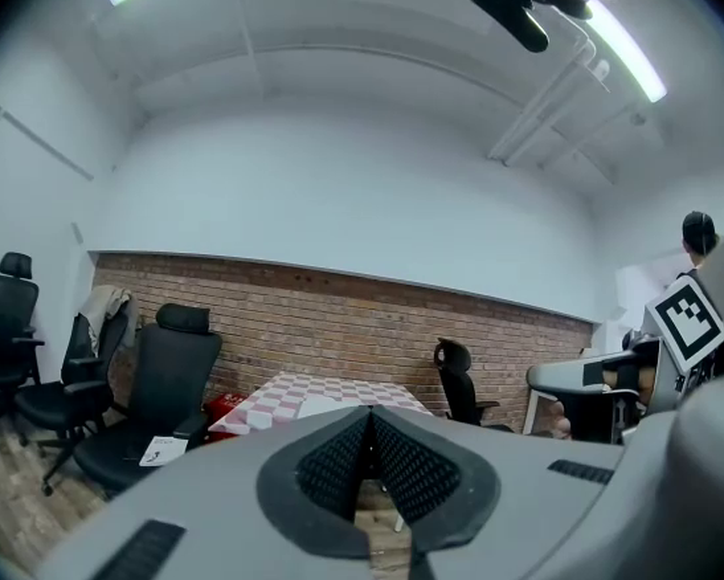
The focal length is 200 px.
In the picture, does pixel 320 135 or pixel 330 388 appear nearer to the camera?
pixel 330 388

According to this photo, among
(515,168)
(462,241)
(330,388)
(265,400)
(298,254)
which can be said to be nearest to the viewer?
(265,400)

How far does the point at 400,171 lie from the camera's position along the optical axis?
1349 mm

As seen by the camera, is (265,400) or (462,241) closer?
(265,400)

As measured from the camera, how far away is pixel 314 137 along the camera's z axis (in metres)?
1.331

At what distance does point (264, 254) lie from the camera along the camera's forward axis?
45.62 inches

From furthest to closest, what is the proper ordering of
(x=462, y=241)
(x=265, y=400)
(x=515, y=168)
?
(x=515, y=168), (x=462, y=241), (x=265, y=400)

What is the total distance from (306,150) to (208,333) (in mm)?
1401

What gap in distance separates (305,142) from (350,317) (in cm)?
134.6

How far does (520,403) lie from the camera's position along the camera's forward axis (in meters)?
1.287

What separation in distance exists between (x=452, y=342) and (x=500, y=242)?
97.8cm

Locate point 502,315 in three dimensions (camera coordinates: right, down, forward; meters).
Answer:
(1.128, 0.194, 1.393)

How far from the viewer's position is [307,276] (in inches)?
50.98

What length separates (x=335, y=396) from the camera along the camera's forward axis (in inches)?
34.41

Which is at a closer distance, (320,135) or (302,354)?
(302,354)

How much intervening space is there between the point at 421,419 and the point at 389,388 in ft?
3.780

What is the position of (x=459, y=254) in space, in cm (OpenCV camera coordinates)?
(67.5, -25.1, 129.2)

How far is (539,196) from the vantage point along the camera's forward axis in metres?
1.521

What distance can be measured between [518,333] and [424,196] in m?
1.341

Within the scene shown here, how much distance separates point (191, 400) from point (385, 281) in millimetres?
1335

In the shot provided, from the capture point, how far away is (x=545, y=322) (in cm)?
143.7

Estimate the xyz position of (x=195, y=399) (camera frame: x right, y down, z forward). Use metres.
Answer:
(-0.856, 0.538, 0.759)

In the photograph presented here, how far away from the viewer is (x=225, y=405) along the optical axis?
0.921 meters
